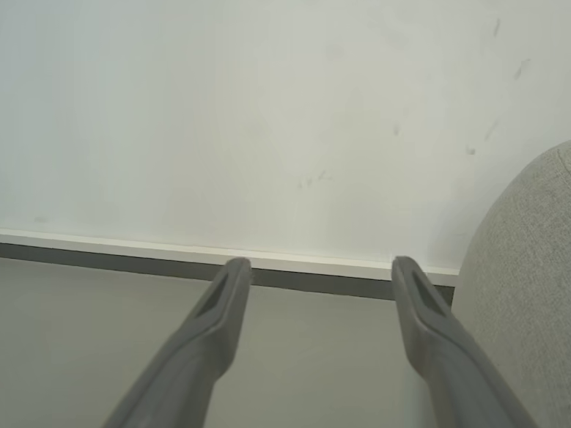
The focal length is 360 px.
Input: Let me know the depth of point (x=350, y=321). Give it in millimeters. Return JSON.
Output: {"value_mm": 526}
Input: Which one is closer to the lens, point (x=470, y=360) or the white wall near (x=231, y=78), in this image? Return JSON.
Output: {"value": "point (x=470, y=360)"}
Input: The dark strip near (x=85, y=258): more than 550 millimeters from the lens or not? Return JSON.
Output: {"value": true}
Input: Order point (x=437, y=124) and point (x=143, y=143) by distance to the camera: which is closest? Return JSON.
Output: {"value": "point (x=437, y=124)"}
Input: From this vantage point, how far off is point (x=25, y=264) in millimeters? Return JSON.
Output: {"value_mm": 741}
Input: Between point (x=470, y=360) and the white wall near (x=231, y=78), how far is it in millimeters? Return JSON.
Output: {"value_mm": 441}
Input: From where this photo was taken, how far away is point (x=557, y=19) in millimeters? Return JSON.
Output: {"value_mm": 324}
